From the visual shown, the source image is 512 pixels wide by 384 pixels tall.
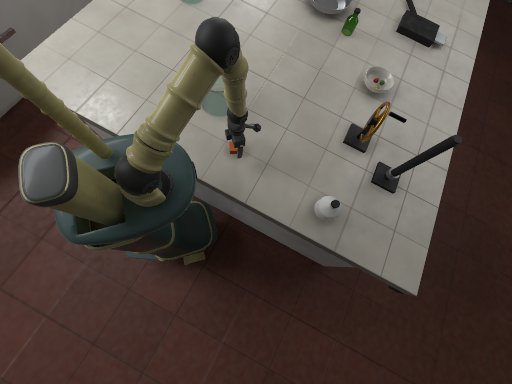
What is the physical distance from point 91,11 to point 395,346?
2.931m

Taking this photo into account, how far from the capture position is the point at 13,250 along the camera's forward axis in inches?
64.18

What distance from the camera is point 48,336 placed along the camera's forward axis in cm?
150.6

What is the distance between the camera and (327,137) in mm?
1147

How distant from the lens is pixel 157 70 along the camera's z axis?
1.153 meters

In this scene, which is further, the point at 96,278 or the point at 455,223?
the point at 455,223

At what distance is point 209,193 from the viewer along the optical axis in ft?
5.051

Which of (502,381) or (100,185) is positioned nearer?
(100,185)

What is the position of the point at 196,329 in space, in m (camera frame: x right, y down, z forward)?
(-0.422, 0.975, 1.612)

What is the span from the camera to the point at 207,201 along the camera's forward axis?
5.998 feet

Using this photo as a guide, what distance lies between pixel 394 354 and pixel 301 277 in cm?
87.6

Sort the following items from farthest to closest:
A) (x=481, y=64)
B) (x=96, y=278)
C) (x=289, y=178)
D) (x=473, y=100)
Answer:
(x=481, y=64) → (x=473, y=100) → (x=96, y=278) → (x=289, y=178)

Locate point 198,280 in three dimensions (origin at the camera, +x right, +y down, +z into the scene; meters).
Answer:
(-0.432, 0.665, 1.707)

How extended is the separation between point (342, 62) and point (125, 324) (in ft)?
7.191

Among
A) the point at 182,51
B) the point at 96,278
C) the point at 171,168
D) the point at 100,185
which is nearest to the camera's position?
the point at 100,185

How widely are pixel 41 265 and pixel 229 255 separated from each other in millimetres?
1333

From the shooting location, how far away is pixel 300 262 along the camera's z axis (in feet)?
6.001

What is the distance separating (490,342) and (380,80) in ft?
7.317

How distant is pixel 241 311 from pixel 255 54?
1698 mm

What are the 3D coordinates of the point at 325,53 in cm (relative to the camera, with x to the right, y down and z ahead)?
(40.2, -80.2, 131.5)

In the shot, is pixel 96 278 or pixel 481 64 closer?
pixel 96 278

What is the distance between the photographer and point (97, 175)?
633 millimetres

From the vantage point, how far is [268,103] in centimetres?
116.8
